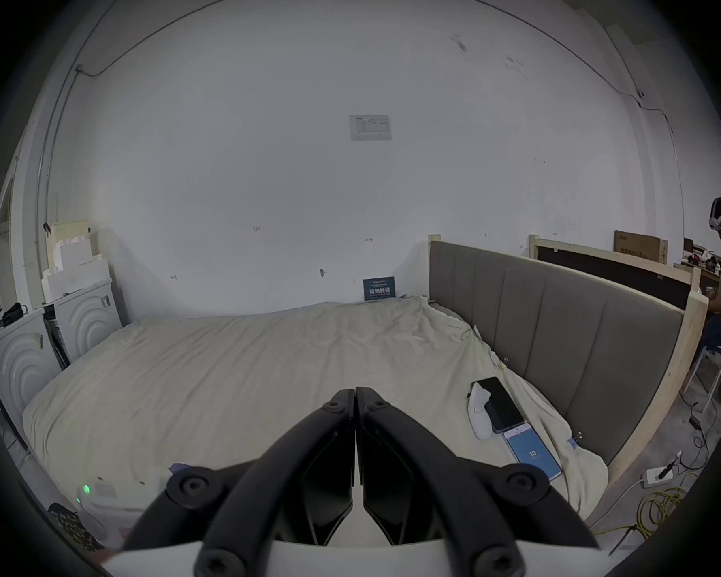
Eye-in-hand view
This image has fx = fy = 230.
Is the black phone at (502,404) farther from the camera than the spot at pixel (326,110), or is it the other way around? the spot at pixel (326,110)
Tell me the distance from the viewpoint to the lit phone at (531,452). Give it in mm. approximately 286 millimetres
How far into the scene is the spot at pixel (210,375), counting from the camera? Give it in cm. approximately 61.7 centimetres
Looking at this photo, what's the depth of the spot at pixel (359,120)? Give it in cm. approximately 105.4 centimetres
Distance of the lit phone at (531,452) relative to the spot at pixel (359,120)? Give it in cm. approximately 150.3 centimetres
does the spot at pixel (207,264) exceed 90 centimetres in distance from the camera yes
